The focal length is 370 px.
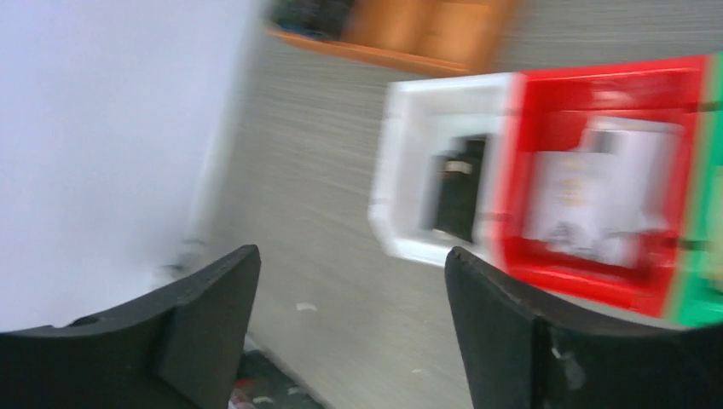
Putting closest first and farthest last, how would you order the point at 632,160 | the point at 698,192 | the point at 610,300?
1. the point at 698,192
2. the point at 610,300
3. the point at 632,160

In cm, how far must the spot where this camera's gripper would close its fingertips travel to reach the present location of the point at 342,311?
35.3

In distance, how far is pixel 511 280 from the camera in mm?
103

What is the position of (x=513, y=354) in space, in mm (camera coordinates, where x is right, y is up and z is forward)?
(37, -34, 86)

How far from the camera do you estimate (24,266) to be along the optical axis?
601mm

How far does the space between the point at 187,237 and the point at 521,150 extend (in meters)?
0.721

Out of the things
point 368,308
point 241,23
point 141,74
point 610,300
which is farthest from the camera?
point 241,23

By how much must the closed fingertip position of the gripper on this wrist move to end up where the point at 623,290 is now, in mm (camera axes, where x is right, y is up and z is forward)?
(203, -43, 124)

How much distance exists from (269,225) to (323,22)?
0.306m

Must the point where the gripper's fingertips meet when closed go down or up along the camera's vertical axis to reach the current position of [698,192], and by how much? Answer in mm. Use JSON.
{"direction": "up", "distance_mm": 28}

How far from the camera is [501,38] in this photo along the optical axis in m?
0.391

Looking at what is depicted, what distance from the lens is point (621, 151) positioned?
313mm

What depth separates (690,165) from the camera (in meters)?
0.234

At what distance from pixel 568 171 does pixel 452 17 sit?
22.0cm

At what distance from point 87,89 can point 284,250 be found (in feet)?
1.382

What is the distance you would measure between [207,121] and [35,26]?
29.5 cm

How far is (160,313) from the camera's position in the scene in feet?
0.260

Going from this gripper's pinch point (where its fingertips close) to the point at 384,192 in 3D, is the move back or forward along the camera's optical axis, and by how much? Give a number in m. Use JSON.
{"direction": "forward", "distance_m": 0.227}

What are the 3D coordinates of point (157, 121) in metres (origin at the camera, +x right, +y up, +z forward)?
(-0.377, 0.166, 0.692)

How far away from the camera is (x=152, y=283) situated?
780mm

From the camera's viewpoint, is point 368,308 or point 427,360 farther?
point 368,308

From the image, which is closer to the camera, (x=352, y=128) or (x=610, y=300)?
(x=610, y=300)

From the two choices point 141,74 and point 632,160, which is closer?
point 632,160

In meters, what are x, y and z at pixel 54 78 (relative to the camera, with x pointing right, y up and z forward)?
(-0.465, 0.201, 0.561)

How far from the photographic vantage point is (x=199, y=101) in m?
0.741

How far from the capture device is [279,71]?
60.8 cm

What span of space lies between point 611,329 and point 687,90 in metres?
0.270
